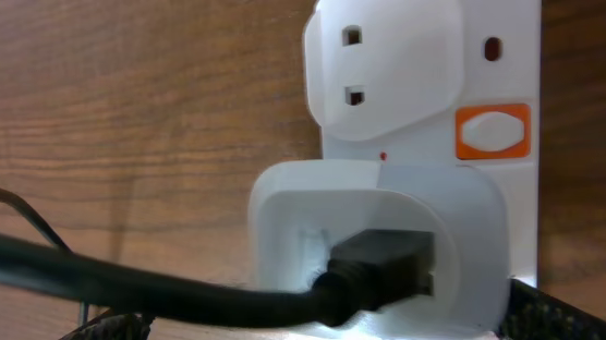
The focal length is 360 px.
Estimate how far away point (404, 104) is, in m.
0.107
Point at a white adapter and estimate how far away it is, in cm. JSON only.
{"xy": [421, 65], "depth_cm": 10.5}
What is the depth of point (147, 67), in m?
0.180
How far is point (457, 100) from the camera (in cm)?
10.3
